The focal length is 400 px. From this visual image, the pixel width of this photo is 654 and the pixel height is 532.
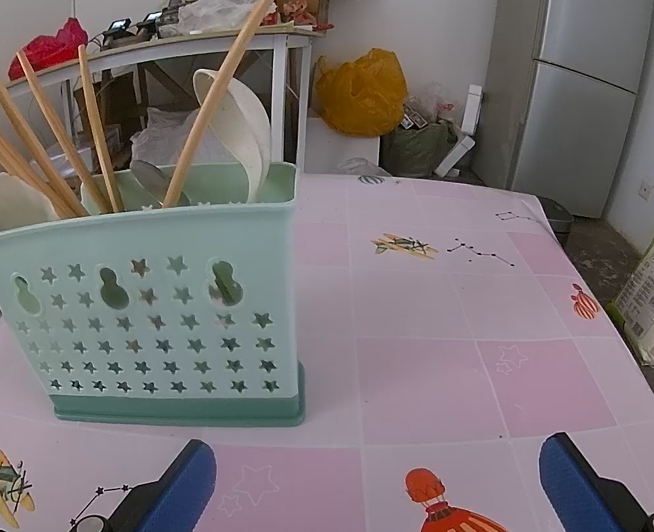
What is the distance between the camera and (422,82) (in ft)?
6.50

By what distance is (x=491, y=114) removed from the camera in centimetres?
186.5

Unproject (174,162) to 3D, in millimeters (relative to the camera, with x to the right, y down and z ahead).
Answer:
(-593, -413, 1458)

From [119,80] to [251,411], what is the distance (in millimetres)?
2093

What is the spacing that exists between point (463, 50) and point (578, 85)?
69.3 centimetres

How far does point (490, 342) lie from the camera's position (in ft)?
0.98

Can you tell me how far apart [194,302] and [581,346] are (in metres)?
0.31

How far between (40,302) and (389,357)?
232 millimetres

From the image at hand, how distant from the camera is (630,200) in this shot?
1.58 meters

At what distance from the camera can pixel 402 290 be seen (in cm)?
35.5

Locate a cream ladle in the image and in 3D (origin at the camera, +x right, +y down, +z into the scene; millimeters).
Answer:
[242, 121], at (-37, -63, 165)

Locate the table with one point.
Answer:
(432, 370)

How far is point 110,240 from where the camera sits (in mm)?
161

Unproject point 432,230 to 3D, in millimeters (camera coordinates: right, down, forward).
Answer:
(122, -44, 463)

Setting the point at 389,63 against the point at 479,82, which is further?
the point at 479,82

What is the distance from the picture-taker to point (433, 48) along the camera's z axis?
1884mm

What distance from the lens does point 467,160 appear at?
82.74 inches

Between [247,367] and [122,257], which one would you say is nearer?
[122,257]

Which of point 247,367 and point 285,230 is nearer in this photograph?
point 285,230
